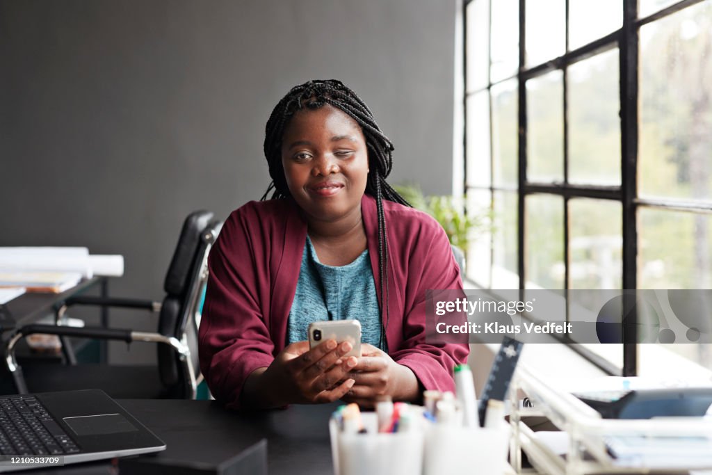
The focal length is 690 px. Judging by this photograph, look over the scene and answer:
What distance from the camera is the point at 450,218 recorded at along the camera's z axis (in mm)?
3545

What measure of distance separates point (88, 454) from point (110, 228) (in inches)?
136

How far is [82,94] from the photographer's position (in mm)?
4078

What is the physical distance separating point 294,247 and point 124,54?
3.04 metres

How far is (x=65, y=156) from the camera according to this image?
13.5 feet

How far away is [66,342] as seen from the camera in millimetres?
2717

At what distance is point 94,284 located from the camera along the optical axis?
326 centimetres

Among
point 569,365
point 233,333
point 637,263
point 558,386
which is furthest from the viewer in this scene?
point 569,365

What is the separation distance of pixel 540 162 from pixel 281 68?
1758mm

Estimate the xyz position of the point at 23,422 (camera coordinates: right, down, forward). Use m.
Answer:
(-0.49, 0.27, 1.03)

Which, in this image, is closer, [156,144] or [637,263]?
[637,263]

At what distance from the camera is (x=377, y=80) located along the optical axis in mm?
4078

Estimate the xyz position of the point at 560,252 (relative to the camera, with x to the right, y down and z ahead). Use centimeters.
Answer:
(81, 6, 275)

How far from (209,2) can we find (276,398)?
133 inches

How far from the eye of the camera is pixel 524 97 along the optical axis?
3021mm

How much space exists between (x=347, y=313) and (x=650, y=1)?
1.25m

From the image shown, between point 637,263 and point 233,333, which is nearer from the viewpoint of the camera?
point 233,333

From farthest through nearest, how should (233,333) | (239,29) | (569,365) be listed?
(239,29)
(569,365)
(233,333)

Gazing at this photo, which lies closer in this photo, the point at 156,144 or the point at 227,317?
the point at 227,317

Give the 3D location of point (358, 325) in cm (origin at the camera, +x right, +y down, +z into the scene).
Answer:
(0, 14, 111)

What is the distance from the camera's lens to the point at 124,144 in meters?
4.11

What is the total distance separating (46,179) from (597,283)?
318 cm

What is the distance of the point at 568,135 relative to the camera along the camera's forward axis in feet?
8.34
